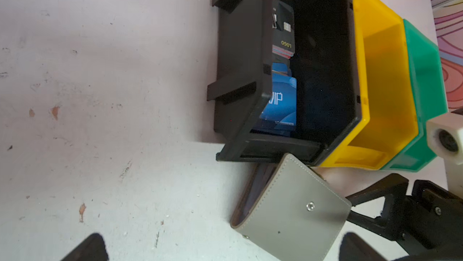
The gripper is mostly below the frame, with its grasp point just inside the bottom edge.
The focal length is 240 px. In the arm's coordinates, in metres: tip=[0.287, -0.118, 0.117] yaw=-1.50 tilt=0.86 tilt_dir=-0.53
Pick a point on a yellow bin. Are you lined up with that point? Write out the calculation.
Yellow bin: at (384, 131)
Where the gripper would land if lowered vertically: (142, 212)
Gap right in the image ≈ 0.282 m
Gap up in the image ≈ 0.068 m
Image right, in the arm's axes = (cos(yaw), sin(yaw)) = (cos(-1.50), sin(-1.50)) = (0.071, -0.997)
Image up, in the arm's axes = (-sin(yaw), cos(yaw)) = (0.997, 0.071)
Move = gap right · image right + gap up · image up = 0.282 · (0.071, -0.997) + 0.068 · (0.997, 0.071) = (0.088, -0.276) m
Target = tip + move = (0.287, -0.118) + (0.088, -0.276) = (0.375, -0.394) m
Length of the move = √(0.088² + (-0.276)²) = 0.290 m
Lined up (within 0.02 m)? 0.290 ≥ 0.02, so no
